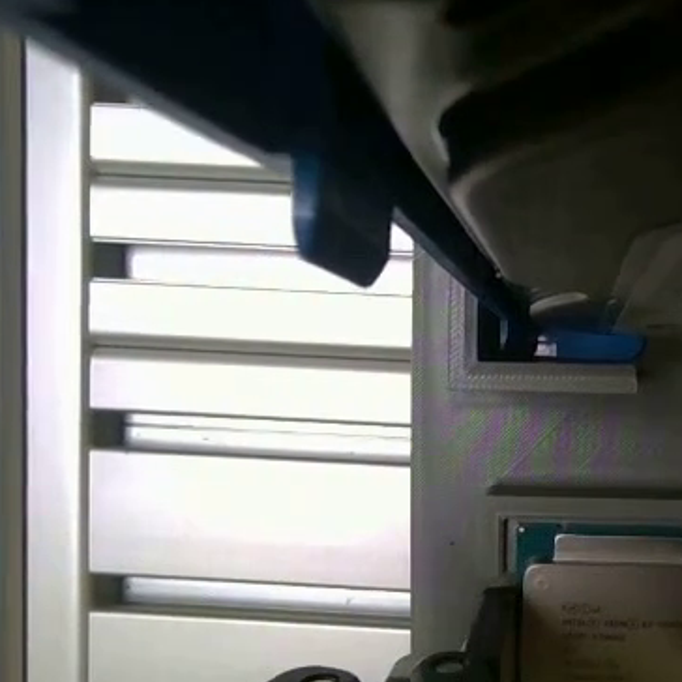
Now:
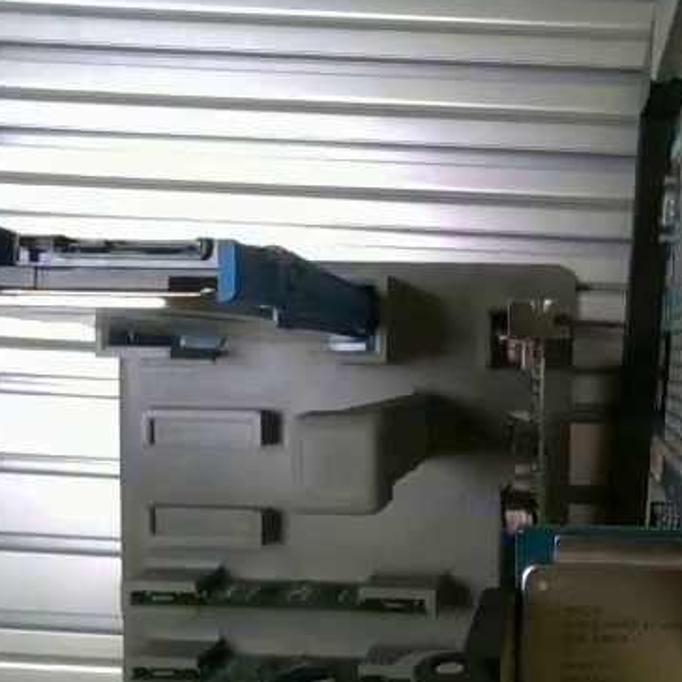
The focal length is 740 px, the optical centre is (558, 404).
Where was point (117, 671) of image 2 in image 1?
out of view
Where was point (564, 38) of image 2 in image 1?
out of view
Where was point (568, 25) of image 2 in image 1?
out of view
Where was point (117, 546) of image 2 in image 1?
out of view
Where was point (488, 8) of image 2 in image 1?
out of view
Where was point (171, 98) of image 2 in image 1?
out of view
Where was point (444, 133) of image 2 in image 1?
out of view
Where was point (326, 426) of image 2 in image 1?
out of view
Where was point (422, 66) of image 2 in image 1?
out of view
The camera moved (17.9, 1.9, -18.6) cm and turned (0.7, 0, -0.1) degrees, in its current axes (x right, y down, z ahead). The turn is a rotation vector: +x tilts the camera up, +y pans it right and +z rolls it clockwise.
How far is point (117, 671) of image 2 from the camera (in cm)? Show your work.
Match in image 1: out of view, so can't triangulate
Depth ≈ 36.5 cm
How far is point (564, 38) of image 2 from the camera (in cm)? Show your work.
Match in image 1: out of view, so can't triangulate
Depth ≈ 34.3 cm
